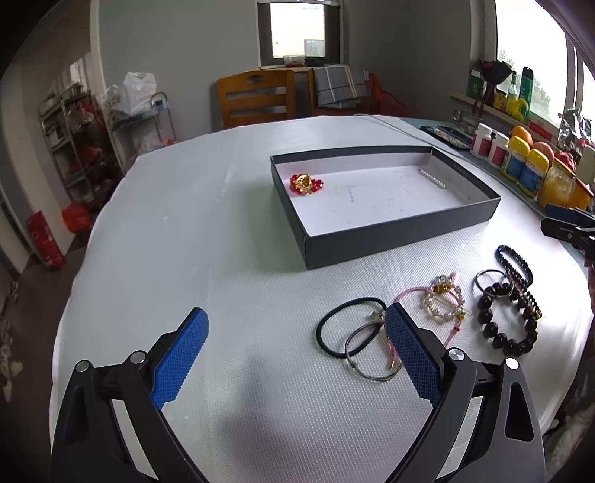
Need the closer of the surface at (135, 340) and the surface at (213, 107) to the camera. The surface at (135, 340)
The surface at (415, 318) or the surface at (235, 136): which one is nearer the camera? The surface at (415, 318)
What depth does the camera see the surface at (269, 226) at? Approximately 25.0 centimetres
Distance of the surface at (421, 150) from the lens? Approximately 33.8 centimetres
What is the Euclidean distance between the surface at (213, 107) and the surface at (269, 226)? Approximately 119.1 centimetres
